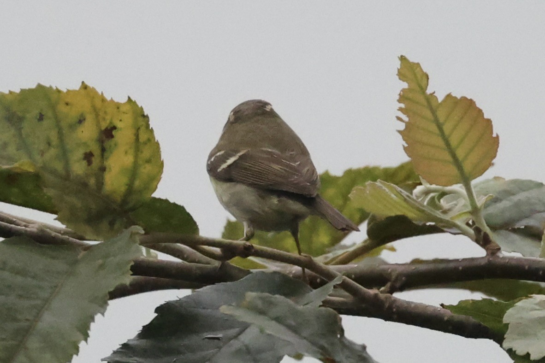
<question>With the gripper opened to 4 inches, will the perched bird located at <267, 173> fit between the fingers?</question>
<answer>Yep.</answer>
<question>Give the 3D distance separating the perched bird located at <267, 173> and the leaf located at <320, 227>.</question>
<answer>About 3.1 inches.</answer>
